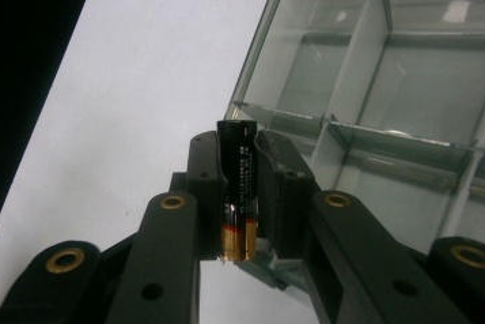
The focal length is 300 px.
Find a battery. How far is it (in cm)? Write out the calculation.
Pixel: (237, 204)
Edges: (237, 120), (237, 260)
Apparent size = 260 - 120 = 140 px
Physical size ≈ 4.4 cm
Depth = focal length · physical size / apparent size = 300 · 4.4 / 140 = 9.4 cm
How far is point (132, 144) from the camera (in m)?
0.247
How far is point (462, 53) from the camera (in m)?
0.132
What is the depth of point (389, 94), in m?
0.145
